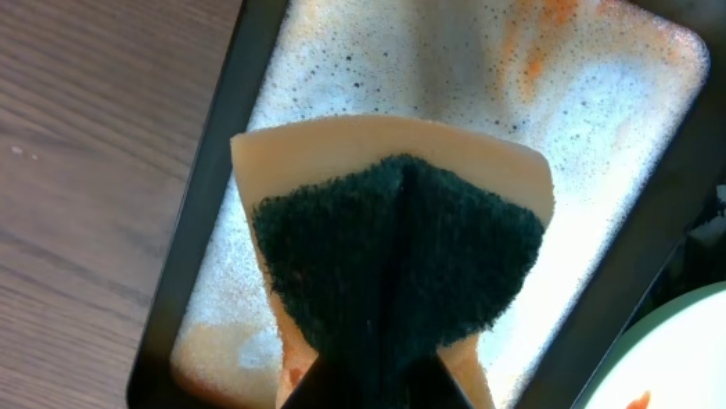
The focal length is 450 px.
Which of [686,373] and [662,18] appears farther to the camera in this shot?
[686,373]

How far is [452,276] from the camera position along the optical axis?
80mm

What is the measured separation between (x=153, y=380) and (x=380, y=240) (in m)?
0.212

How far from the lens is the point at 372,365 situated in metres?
0.075

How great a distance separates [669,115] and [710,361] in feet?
0.381

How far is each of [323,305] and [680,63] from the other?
0.192 m

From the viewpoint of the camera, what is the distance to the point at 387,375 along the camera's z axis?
0.076m

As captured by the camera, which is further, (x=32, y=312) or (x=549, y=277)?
(x=32, y=312)

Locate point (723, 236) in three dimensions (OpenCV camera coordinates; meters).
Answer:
(0.167, 0.015, 0.201)

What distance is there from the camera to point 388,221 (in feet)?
0.258

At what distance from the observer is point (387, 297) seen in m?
0.078

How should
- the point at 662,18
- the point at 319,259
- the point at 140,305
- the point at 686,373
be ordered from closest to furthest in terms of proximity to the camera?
the point at 319,259
the point at 662,18
the point at 686,373
the point at 140,305

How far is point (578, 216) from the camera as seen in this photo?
204 millimetres

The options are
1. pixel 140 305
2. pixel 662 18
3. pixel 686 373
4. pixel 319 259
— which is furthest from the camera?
pixel 140 305

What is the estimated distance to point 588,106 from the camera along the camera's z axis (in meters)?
0.191

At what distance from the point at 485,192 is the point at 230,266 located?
172mm

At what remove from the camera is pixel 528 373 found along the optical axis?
0.228m

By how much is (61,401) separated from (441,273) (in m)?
0.289

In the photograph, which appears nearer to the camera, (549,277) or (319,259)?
(319,259)

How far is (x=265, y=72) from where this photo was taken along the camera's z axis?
0.201m

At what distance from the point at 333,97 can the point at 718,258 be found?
0.637 feet

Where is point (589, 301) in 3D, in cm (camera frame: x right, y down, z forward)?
(10.8, 4.6, 21.1)

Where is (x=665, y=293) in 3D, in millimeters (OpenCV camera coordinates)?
(144, 42, 209)
